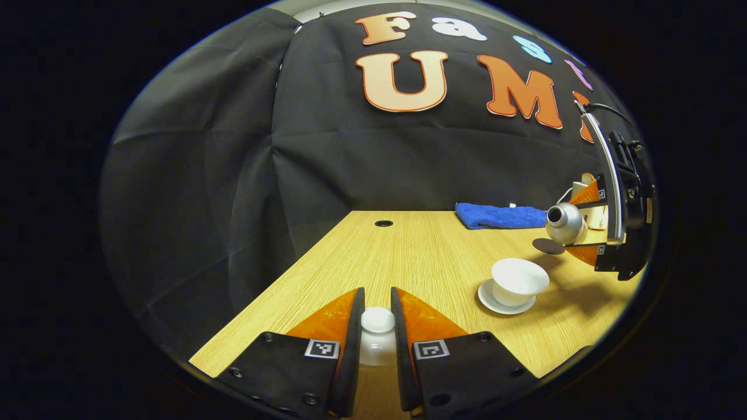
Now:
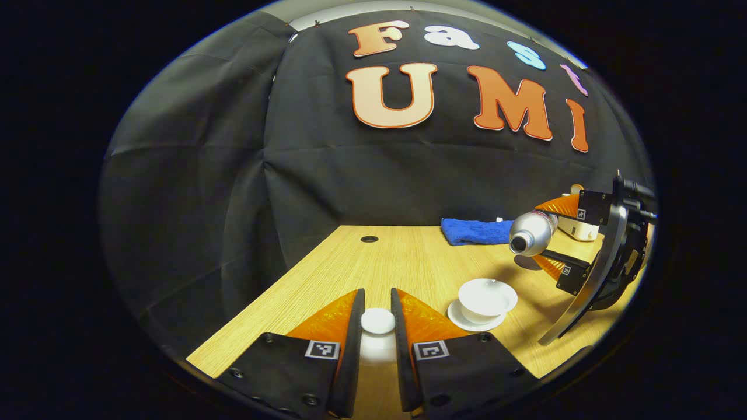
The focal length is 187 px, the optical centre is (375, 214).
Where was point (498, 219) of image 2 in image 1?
[511, 205]
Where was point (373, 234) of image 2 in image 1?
[387, 218]
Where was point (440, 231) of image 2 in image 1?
[456, 215]
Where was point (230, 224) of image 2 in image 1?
[238, 211]
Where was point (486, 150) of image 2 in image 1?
[499, 135]
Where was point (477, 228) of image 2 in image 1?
[493, 212]
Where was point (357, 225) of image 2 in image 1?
[370, 210]
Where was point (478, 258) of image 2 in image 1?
[498, 242]
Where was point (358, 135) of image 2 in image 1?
[370, 119]
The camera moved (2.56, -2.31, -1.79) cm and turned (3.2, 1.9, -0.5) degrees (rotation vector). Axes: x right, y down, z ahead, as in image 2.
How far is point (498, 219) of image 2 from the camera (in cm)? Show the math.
Match in image 1: (511, 205)
Lens distortion: too large to triangulate
Depth ≈ 60.7 cm
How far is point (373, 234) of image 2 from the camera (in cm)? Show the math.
Match in image 1: (387, 218)
Lens distortion: small
With the camera's turn undone = (387, 218) rotated by (-3.2, -1.9, 0.5) degrees = (381, 229)
Shift in x = 381 - 373 = 8 px, too small to triangulate
Depth ≈ 62.1 cm
